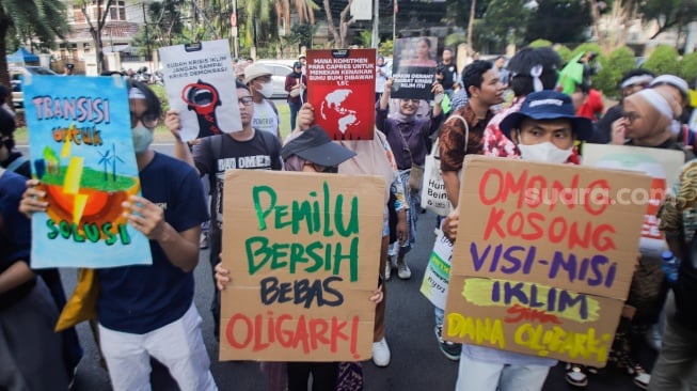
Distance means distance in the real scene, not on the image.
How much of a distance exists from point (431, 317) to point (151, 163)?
2526 millimetres

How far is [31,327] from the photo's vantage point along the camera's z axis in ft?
6.86

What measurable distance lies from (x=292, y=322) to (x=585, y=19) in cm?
3224

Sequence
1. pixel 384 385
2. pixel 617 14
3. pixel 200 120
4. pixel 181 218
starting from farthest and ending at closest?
1. pixel 617 14
2. pixel 384 385
3. pixel 200 120
4. pixel 181 218

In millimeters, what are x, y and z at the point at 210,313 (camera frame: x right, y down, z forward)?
(-1083, 928, 3654)

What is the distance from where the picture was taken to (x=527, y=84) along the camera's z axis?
113 inches

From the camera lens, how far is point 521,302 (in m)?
1.75

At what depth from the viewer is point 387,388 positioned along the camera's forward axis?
9.27ft

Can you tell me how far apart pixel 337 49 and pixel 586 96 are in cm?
286

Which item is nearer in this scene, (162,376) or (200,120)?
(200,120)

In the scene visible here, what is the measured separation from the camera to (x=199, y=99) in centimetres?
244

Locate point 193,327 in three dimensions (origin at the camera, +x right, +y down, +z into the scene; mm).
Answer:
(-686, 584, 2059)

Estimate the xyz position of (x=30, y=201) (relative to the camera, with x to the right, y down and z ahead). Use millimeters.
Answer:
(-1119, 21, 1634)

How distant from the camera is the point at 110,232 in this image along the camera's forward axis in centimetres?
166

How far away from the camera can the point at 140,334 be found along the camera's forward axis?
1913 millimetres

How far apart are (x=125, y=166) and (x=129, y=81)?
1.35 ft

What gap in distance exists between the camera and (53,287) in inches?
105

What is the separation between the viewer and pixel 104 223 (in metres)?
1.65

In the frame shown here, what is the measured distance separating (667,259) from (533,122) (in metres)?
1.12

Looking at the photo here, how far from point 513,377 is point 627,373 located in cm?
145

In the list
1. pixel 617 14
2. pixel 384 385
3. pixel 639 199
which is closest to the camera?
pixel 639 199

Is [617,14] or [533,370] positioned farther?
[617,14]

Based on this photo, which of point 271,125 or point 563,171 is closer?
point 563,171
